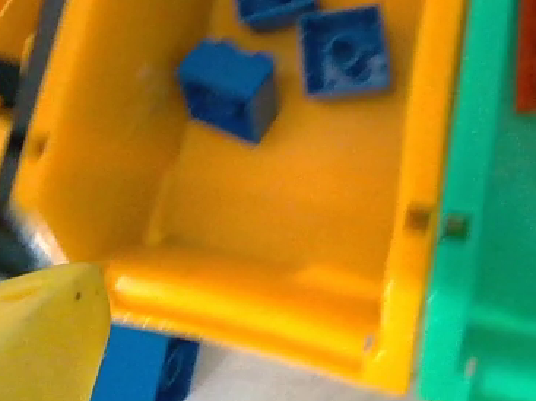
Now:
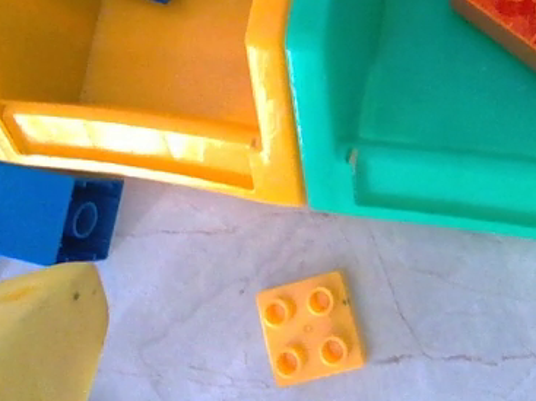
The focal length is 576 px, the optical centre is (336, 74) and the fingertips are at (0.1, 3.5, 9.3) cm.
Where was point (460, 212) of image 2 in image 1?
out of view
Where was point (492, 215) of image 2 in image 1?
out of view
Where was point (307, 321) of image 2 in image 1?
out of view
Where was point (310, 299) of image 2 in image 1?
out of view
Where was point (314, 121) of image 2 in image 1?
[442, 347]
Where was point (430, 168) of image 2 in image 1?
out of view
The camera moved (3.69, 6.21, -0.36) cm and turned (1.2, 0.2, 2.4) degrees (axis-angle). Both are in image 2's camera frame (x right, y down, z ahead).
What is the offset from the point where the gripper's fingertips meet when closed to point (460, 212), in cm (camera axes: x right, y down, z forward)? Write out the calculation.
Same point in image 1: out of view, so can't triangulate
Depth ≈ 16.6 cm
Right of the camera = (x − centre x) × depth / focal length = (460 − 336) × 16.6 / 576 = 3.6 cm
Down from the camera = (y − centre y) × depth / focal length = (212 − 74) × 16.6 / 576 = 4.0 cm
Offset = (right, down, depth) − fingertips = (3.6, 4.0, 16.6) − (0.1, 3.5, 9.3) = (3.5, 0.5, 7.3) cm
Between the fingers? no
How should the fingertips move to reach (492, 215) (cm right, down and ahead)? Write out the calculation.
Same point in image 1: out of view, so can't triangulate
Depth ≈ 16.4 cm
Right of the camera = (x − centre x) × depth / focal length = (492 − 336) × 16.4 / 576 = 4.4 cm
Down from the camera = (y − centre y) × depth / focal length = (215 − 74) × 16.4 / 576 = 4.0 cm
Offset = (right, down, depth) − fingertips = (4.4, 4.0, 16.4) − (0.1, 3.5, 9.3) = (4.3, 0.5, 7.1) cm
Between the fingers? no
